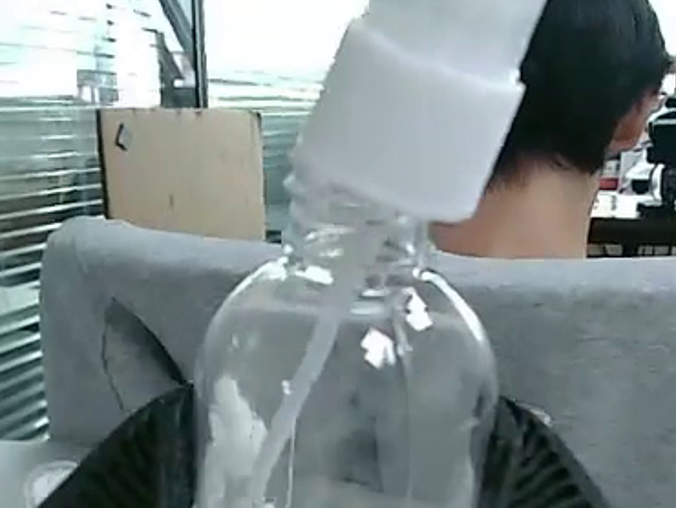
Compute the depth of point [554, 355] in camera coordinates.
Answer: 357 millimetres.
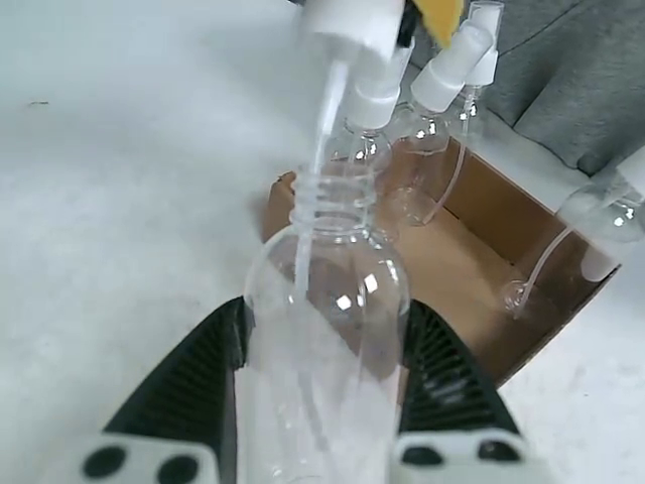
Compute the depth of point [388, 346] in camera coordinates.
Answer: 131 millimetres.
